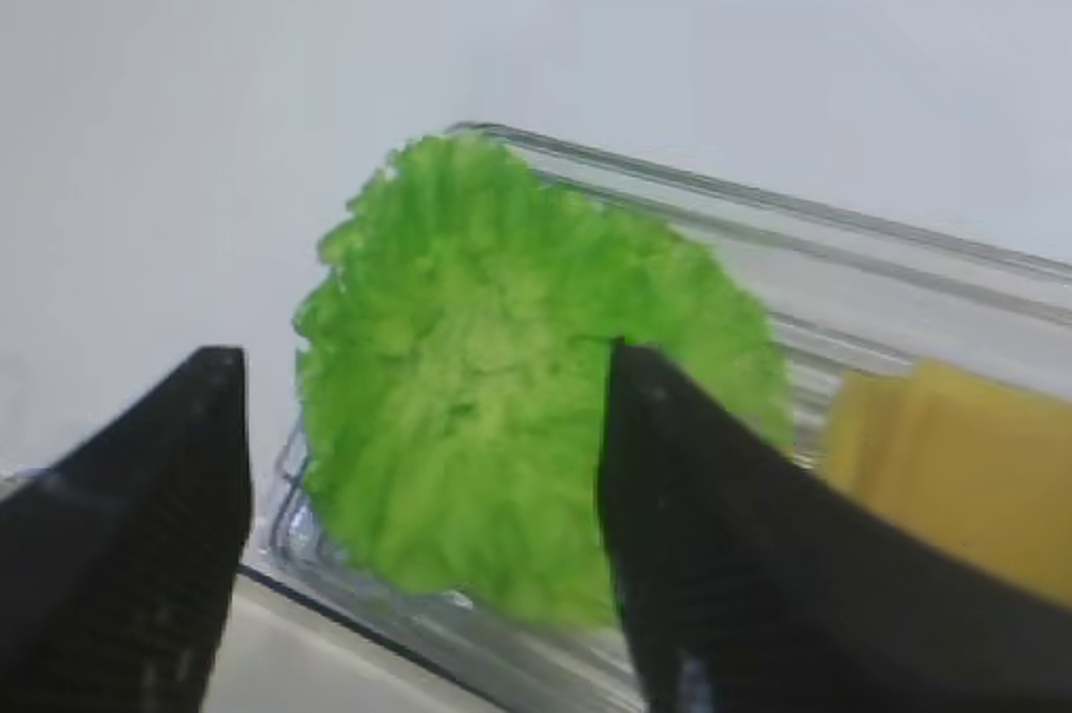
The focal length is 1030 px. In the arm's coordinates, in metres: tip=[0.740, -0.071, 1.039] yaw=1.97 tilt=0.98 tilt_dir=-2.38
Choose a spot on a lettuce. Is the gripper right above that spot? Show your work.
Lettuce: pixel (520, 370)
Spot straight below the gripper: (766, 632)
Offset right in the image: about -0.046 m
Offset up in the image: about 0.063 m
Image right, in the arm's axes = (cos(yaw), sin(yaw)) = (cos(1.97), sin(1.97)) = (-0.389, 0.921)
Image up, in the arm's axes = (-sin(yaw), cos(yaw)) = (-0.921, -0.389)
Move = offset right * image right + offset up * image up = -0.046 * (-0.389, 0.921) + 0.063 * (-0.921, -0.389) = (-0.040, -0.067) m
Goal = tip + move = (0.740, -0.071) + (-0.040, -0.067) = (0.700, -0.138) m
Length of the move = sqrt((-0.040)^2 + (-0.067)^2) = 0.078 m
Lined up (within 0.02 m)? 0.078 >= 0.02, so no
